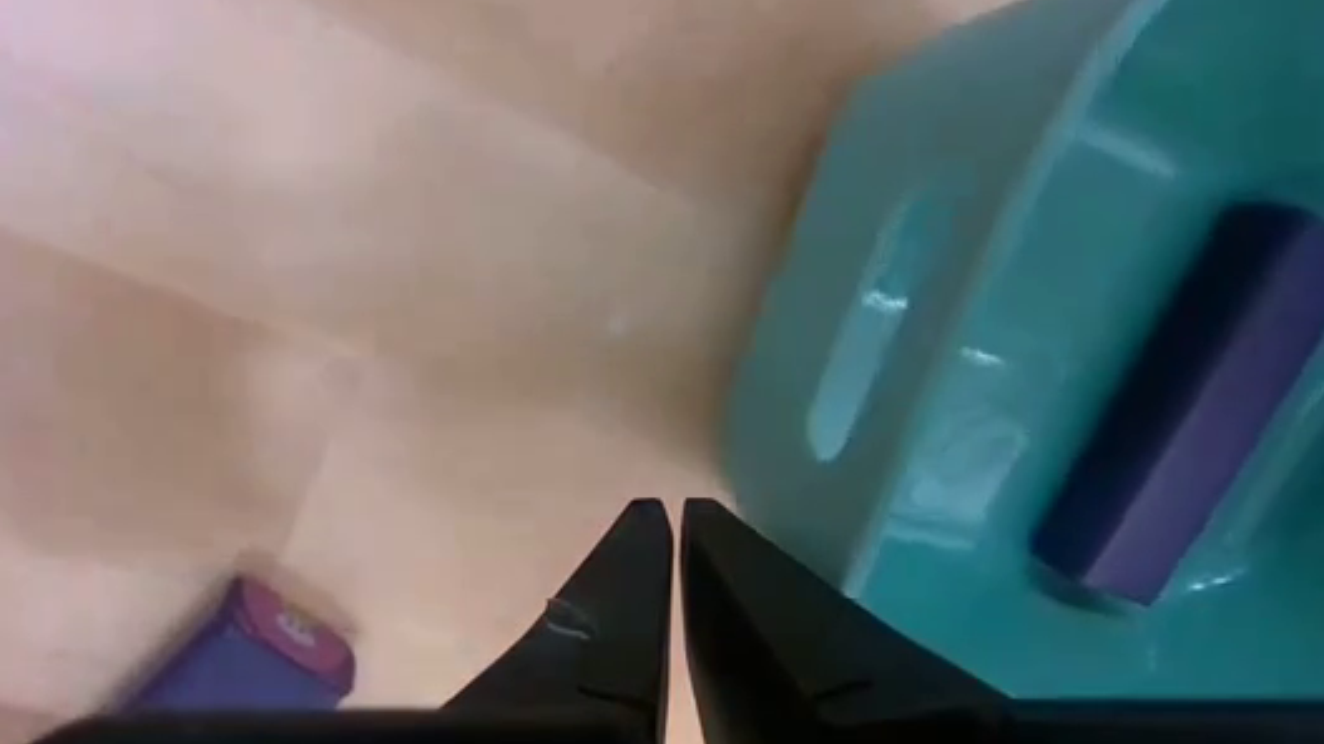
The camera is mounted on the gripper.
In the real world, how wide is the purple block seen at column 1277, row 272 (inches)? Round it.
Approximately 1 in.

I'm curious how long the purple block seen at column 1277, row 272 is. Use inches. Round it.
Approximately 3 in.

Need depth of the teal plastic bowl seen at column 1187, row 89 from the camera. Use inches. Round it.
Approximately 5 in.

